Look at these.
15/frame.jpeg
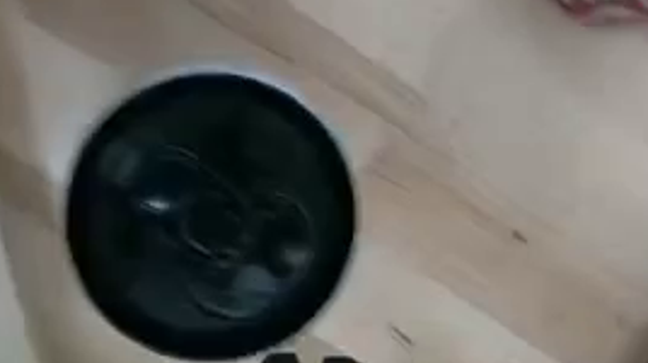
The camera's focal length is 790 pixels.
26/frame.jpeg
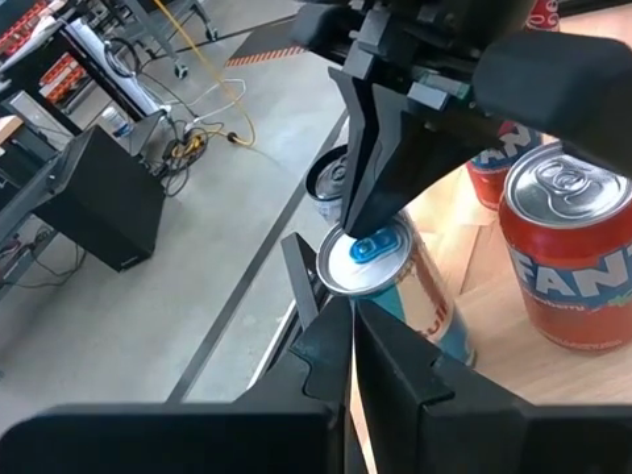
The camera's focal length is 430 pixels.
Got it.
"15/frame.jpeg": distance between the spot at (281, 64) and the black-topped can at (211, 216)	15.8 centimetres
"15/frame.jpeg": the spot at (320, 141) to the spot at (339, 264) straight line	2.4 centimetres
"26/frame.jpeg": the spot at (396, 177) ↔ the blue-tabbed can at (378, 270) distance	4.4 centimetres
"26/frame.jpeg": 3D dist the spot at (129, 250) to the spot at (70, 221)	32.0 centimetres
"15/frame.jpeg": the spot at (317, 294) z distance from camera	15.1 centimetres
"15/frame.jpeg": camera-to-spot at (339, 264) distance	15.0 centimetres
